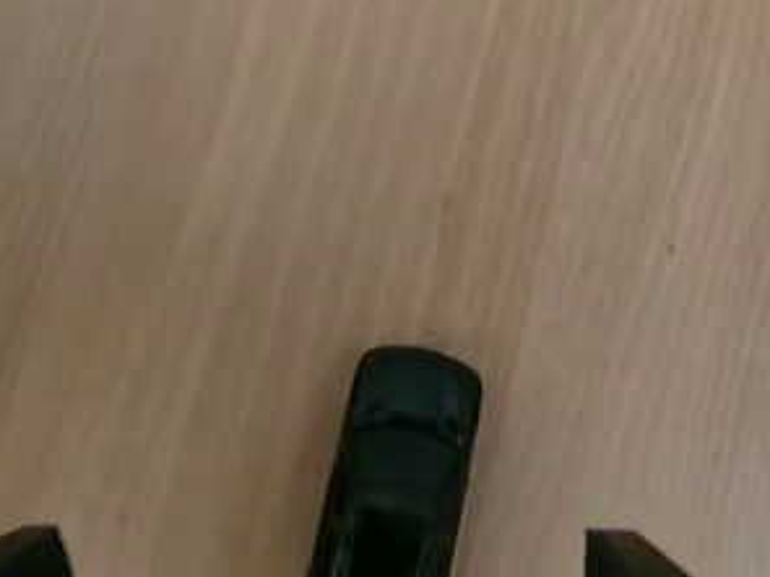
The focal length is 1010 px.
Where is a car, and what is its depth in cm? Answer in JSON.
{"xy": [391, 515], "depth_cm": 19.7}
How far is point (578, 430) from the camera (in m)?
0.22
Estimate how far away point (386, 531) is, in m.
0.20
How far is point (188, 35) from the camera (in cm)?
23.4
